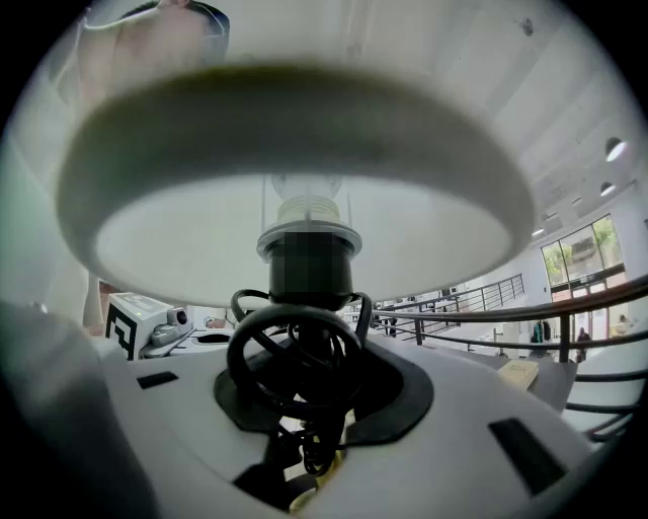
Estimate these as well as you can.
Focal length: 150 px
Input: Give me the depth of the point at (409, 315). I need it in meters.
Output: 1.681m
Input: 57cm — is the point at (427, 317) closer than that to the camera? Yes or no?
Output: no
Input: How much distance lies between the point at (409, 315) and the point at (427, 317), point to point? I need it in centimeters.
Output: 33.3cm
